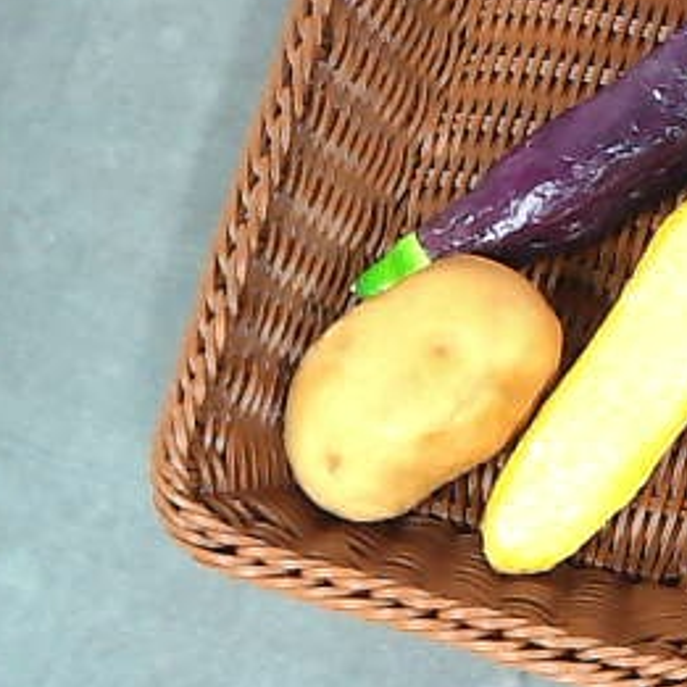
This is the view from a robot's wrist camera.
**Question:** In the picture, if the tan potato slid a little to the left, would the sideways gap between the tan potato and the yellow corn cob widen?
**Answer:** Yes.

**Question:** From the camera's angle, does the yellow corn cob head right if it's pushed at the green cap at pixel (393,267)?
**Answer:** No.

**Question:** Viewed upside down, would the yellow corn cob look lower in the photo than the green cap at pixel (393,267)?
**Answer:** No.

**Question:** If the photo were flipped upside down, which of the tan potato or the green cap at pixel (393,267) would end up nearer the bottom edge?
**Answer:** The green cap.

